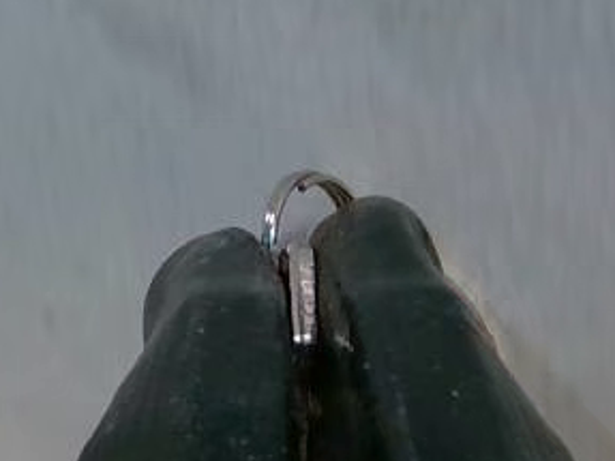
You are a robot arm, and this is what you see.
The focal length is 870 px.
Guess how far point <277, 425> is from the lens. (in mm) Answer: 64 millimeters
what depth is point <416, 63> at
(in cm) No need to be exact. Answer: 9 centimeters
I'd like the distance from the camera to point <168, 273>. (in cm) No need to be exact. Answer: 10 centimeters
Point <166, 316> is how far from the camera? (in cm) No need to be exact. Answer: 8 centimeters
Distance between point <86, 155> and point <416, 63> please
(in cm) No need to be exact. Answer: 6 centimeters
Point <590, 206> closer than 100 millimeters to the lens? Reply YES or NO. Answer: YES
